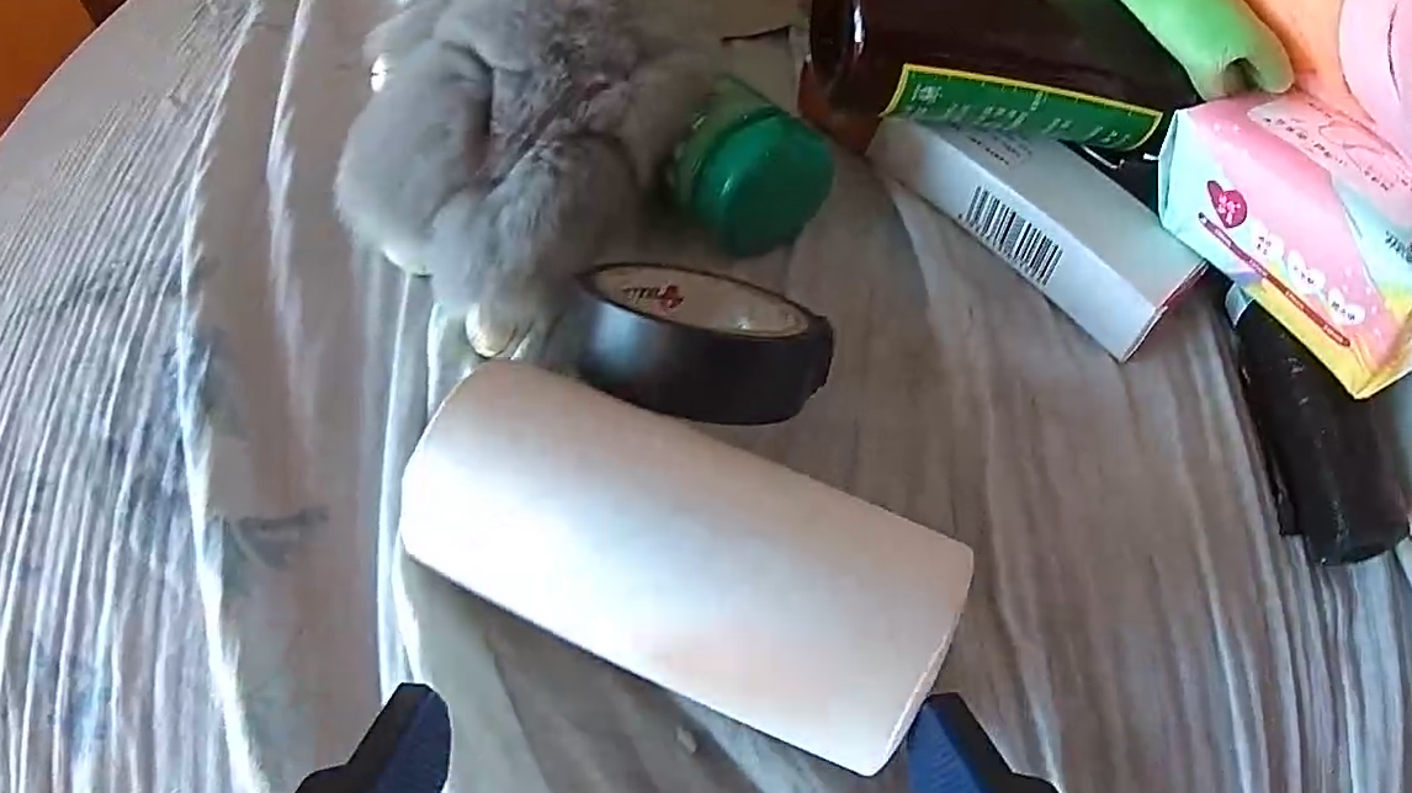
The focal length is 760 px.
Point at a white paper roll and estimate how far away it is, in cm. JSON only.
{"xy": [695, 564], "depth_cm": 12.5}
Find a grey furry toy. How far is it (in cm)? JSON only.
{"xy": [545, 64], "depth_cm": 14.7}
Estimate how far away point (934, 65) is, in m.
0.15
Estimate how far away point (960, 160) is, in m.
0.18
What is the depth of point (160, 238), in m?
0.23
